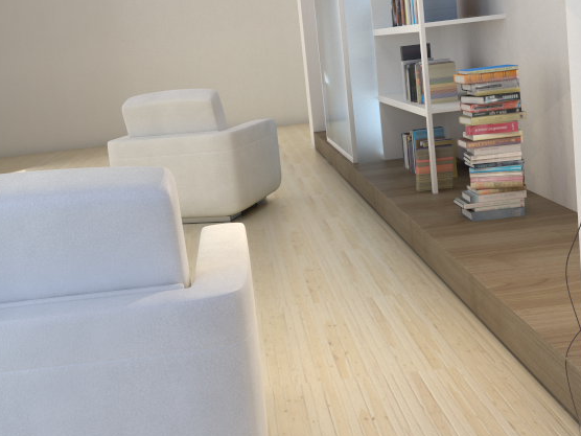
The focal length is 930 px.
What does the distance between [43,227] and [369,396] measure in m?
1.27

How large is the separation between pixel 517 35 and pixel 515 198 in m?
1.00

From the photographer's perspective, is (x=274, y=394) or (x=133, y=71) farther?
(x=133, y=71)

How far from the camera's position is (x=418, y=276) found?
4139mm

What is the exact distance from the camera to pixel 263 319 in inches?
146

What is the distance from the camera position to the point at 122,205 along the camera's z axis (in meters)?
1.96

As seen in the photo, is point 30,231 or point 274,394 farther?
point 274,394

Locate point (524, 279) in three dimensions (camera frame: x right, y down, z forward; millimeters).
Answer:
(817, 215, 3338)

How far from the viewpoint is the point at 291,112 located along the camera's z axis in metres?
12.3

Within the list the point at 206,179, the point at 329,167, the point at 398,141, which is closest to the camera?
the point at 206,179

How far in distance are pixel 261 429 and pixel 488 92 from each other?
2.61 meters

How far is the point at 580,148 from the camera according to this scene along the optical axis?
226cm

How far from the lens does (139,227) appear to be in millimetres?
1989

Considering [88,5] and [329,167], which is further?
[88,5]

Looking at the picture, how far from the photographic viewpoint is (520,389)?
2.79 metres

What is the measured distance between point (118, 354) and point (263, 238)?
331cm

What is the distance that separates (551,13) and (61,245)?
121 inches

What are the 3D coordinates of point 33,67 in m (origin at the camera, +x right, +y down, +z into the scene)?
(-3.37, -1.98, 11.92)

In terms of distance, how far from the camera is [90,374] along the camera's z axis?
195cm

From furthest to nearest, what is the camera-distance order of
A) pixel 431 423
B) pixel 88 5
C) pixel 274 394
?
pixel 88 5, pixel 274 394, pixel 431 423

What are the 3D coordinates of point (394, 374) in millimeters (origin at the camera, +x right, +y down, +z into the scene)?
(328, 498, 2998)

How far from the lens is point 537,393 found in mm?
2753

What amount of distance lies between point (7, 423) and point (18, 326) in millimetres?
217
